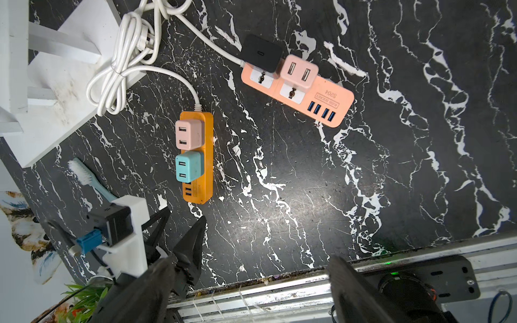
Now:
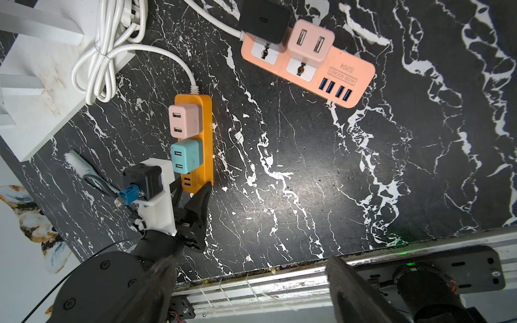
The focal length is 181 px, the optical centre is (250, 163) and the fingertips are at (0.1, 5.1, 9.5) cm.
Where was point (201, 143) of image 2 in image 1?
[202, 154]
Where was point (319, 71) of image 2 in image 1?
[307, 95]
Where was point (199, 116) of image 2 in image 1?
[202, 130]
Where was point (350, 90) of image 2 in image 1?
[334, 112]
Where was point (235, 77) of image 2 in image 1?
[235, 97]
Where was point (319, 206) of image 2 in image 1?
[309, 217]
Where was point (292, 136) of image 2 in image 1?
[284, 150]
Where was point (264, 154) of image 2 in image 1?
[259, 166]
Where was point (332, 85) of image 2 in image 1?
[318, 107]
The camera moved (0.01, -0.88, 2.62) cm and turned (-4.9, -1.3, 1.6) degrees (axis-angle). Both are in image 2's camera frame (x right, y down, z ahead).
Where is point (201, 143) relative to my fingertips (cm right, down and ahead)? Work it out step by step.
In image 1: (202, 154)
Lens distortion: small
Without the rotation = (202, 154) rotated by (4.9, 1.3, -1.6) degrees = (206, 140)
Disparity in x = 206 - 201 = 5 px, too small to triangulate
Depth ≈ 27.8 cm
Right of the camera ≈ -7.6 cm
Down from the camera ≈ -2.9 cm
Offset = (right, down, depth) - fingertips = (-7.6, -2.9, 27.8) - (0.1, 5.1, 9.5) = (-7.7, -8.0, 18.3) cm
Between the fingers? no
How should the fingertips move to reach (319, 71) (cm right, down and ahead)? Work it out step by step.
In image 1: (307, 95)
Lens distortion: small
Without the rotation = (307, 95) rotated by (4.9, 1.3, -1.6) degrees = (312, 74)
Disparity in x = 312 - 319 = -7 px, too small to triangulate
Depth ≈ 21.8 cm
Right of the camera ≈ 8.3 cm
Down from the camera ≈ -10.4 cm
Offset = (right, down, depth) - fingertips = (8.3, -10.4, 21.8) - (0.1, 5.1, 9.5) = (8.2, -15.5, 12.3) cm
Between the fingers? no
